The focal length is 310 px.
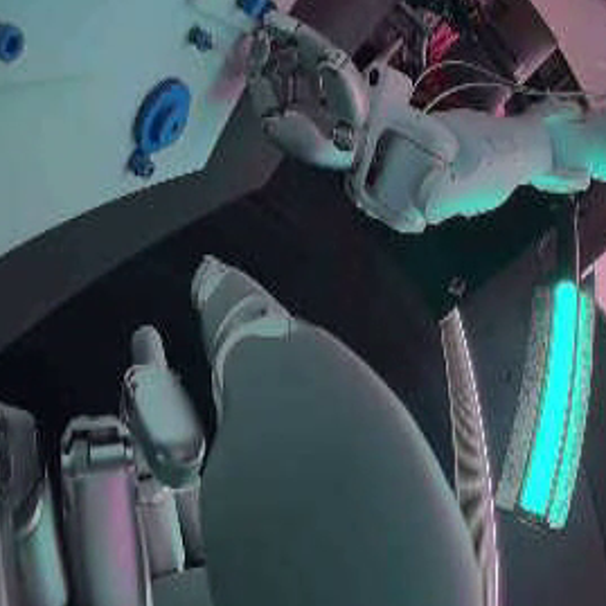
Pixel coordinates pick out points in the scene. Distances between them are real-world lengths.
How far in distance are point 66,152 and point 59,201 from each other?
41 mm

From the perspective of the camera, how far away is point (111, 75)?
170 mm

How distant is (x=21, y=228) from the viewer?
0.166 metres

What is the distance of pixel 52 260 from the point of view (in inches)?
9.08

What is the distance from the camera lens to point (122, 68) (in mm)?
175

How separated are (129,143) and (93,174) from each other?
0.134ft

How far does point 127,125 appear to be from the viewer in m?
0.220

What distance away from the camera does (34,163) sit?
0.149 metres

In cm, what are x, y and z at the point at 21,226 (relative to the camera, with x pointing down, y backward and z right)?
(-6.0, -16.5, -20.4)

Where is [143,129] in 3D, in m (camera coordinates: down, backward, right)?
(-0.127, -0.228, -0.128)

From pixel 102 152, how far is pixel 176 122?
7.2 cm

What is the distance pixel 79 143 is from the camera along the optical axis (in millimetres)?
180

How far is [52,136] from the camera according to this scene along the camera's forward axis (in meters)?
0.152

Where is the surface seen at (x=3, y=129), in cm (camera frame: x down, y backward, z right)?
(-9.3, -11.1, -15.9)

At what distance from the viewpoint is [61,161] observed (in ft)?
0.567
